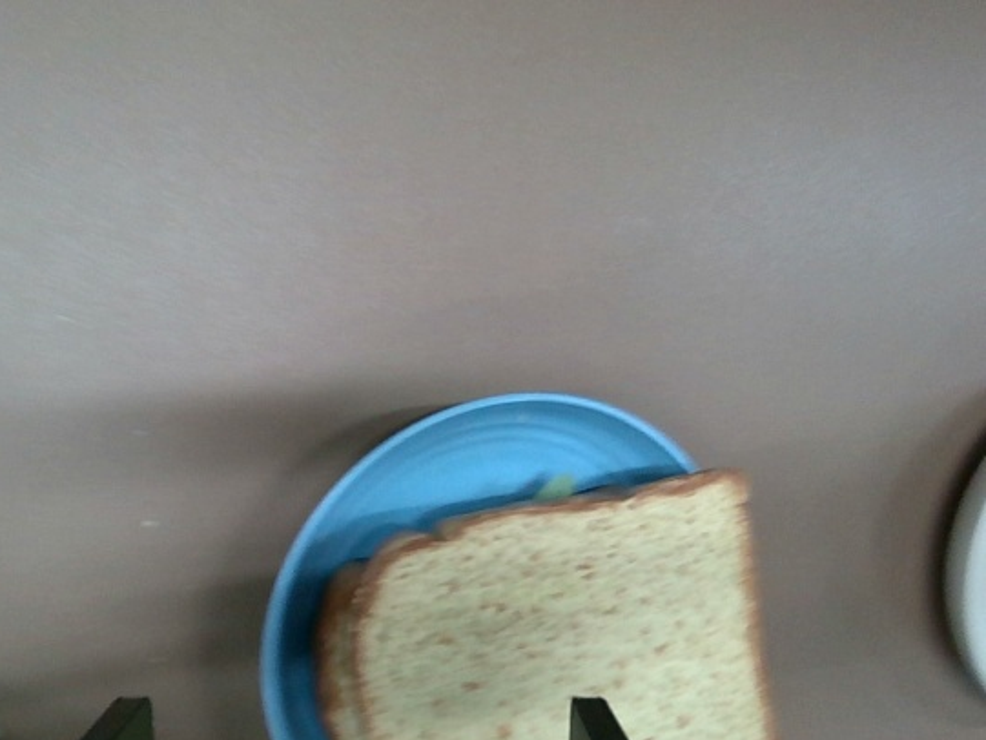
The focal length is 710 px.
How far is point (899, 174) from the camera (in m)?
0.319
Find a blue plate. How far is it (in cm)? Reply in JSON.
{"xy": [482, 454], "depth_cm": 27.7}
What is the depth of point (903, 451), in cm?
34.5
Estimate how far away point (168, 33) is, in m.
0.235
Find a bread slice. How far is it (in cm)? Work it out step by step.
Pixel: (534, 606)
Opposite edges: (357, 682), (759, 633)
Span in pixels = √((759 - 357)² + (682 - 633)²) = 405 px
Physical span ≈ 14.3 cm
Depth = focal length × physical span / span in pixels = 710 × 14.3 / 405 = 25.1 cm
